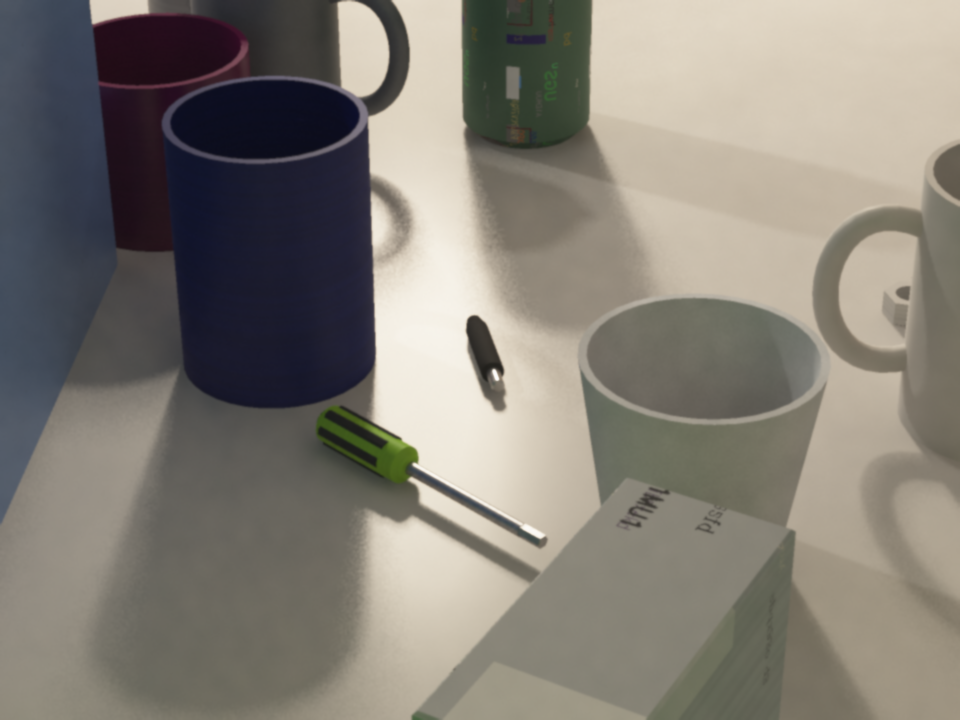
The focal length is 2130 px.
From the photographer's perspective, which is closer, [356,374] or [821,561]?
[821,561]

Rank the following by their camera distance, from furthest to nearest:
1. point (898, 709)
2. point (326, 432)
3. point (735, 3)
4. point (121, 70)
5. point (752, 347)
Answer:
point (735, 3), point (121, 70), point (326, 432), point (752, 347), point (898, 709)

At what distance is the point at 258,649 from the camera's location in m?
0.698

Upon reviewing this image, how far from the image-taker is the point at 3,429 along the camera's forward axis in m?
0.757

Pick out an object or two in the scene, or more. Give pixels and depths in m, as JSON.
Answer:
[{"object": "mug", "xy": [928, 307], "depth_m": 0.774}, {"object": "plug", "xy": [485, 352], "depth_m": 0.839}]

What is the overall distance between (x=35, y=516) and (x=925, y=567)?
0.314 m

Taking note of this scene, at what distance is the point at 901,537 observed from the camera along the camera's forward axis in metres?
0.749

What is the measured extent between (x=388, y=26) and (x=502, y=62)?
5.7cm

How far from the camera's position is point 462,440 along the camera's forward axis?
80.3cm

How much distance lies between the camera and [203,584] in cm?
72.8

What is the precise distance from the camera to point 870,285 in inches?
35.53

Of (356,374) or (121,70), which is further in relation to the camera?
(121,70)

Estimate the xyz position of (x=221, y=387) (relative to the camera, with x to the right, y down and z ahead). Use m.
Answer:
(-0.100, 0.011, 0.823)

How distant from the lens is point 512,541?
2.454ft

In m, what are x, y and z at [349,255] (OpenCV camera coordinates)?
(-0.049, -0.039, 0.805)

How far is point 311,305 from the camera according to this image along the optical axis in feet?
2.633

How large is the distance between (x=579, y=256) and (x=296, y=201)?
18.5 centimetres

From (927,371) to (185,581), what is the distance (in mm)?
280
